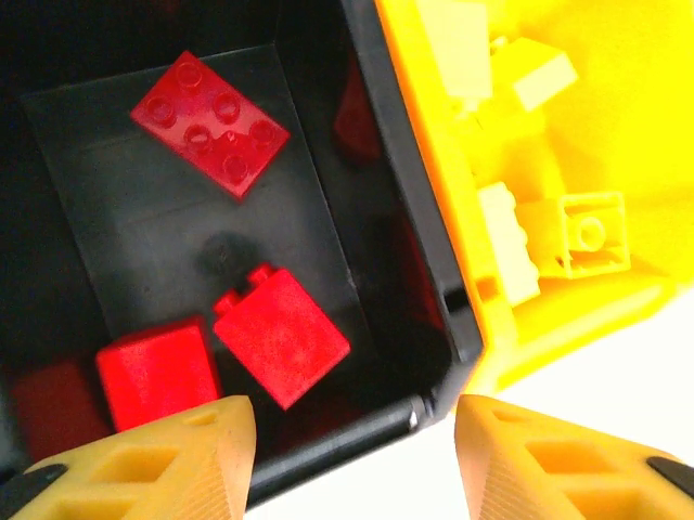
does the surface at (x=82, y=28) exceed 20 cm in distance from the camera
no

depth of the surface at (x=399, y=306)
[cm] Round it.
~14 cm

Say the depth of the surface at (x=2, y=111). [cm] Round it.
~14 cm

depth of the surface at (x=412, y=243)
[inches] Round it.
~5 in

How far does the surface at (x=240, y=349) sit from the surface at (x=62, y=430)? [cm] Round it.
~5 cm

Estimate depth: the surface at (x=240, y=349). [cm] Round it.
~14 cm

